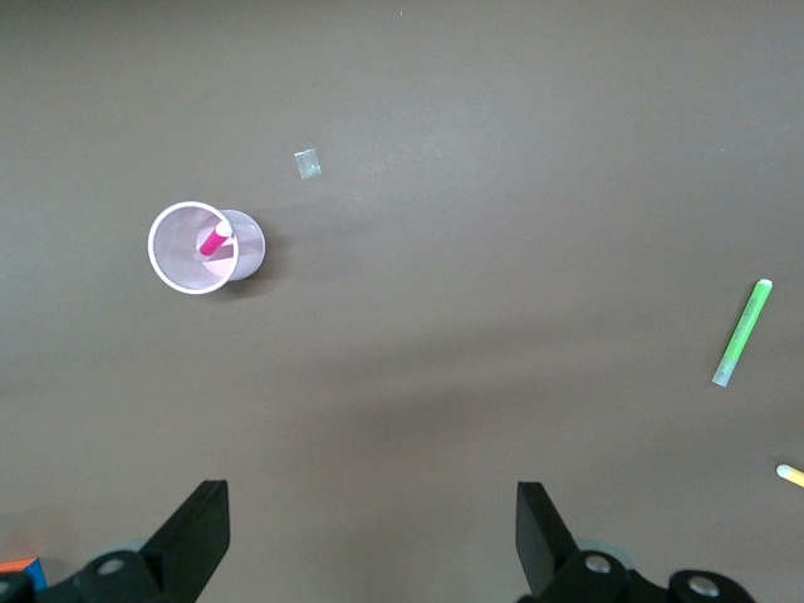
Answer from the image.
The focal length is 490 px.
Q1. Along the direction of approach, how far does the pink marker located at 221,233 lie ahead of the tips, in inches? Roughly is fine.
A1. About 13 inches.

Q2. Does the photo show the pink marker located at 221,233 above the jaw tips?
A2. Yes.

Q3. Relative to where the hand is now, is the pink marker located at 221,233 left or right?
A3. Left.

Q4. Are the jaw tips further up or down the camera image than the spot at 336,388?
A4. Down.

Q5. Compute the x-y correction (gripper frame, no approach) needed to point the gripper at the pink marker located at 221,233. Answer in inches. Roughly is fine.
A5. 7 inches to the left and 4 inches up.

